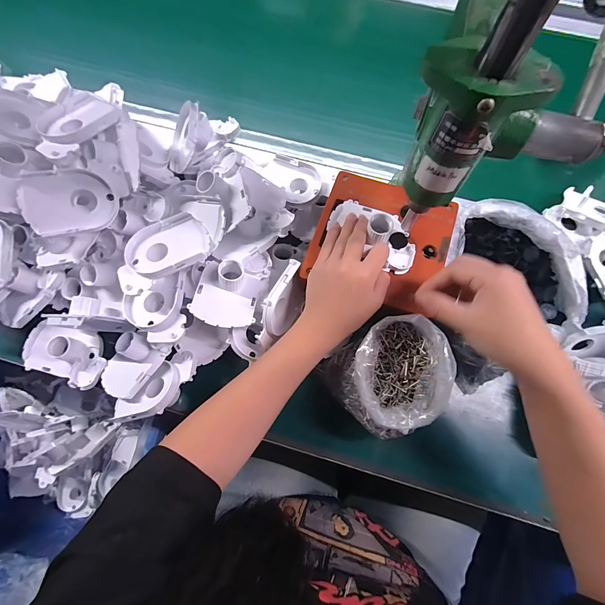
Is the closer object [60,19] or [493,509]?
[493,509]

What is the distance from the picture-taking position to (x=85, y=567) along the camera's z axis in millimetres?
207

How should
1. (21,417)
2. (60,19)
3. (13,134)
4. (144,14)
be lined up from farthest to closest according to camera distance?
(144,14), (60,19), (21,417), (13,134)

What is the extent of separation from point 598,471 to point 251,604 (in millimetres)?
258

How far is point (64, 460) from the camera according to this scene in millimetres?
604

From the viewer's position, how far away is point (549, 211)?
0.439 m

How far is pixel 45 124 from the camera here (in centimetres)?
35.6

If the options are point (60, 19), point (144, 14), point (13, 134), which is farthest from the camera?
point (144, 14)

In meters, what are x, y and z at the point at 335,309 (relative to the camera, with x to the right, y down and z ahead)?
(0.034, 0.008, 0.314)

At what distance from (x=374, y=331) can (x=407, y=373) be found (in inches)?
2.35

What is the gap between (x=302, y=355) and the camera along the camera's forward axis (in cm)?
32.1

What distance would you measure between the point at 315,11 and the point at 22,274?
5.648 feet

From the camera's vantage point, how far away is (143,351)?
14.16 inches

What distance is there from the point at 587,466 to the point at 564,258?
249 millimetres

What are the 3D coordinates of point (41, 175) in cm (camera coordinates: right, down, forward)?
(-26.6, -12.8, 33.5)

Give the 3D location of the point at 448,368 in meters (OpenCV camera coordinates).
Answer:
(0.151, 0.069, 0.320)

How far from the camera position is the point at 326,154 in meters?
0.487

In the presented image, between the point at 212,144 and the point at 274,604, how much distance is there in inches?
18.95

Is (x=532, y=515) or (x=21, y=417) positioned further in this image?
(x=21, y=417)

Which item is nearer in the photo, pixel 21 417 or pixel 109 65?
pixel 21 417

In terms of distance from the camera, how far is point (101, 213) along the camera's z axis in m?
0.355

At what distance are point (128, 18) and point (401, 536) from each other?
1.921 m

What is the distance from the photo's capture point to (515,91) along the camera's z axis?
17.3 cm
